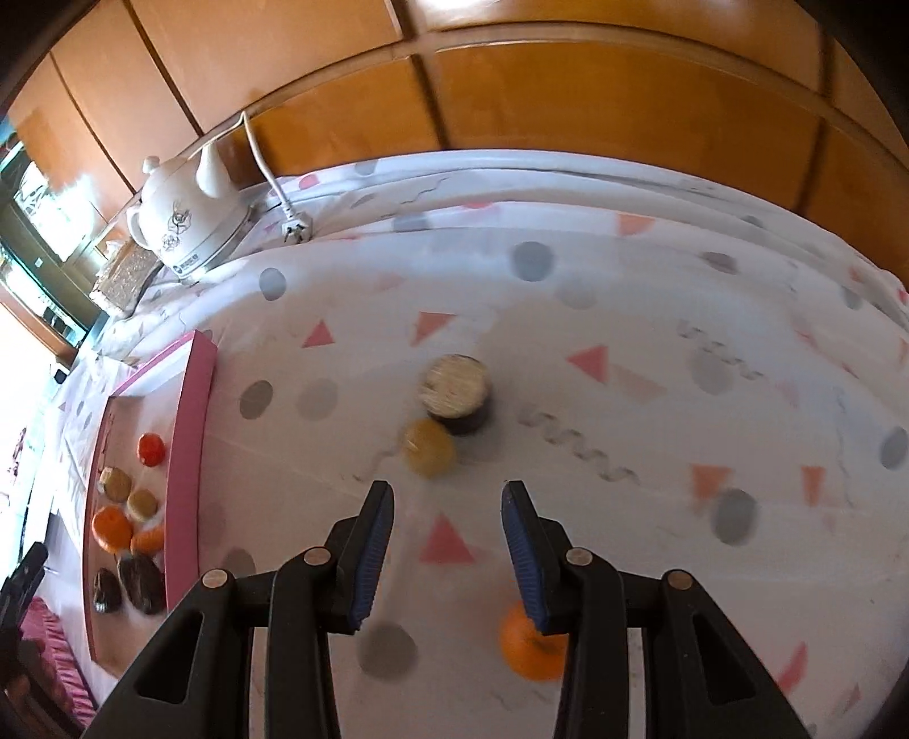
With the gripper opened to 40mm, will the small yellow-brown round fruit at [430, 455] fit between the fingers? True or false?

True.

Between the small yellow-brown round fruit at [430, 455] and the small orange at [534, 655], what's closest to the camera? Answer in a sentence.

The small orange is the nearer one.

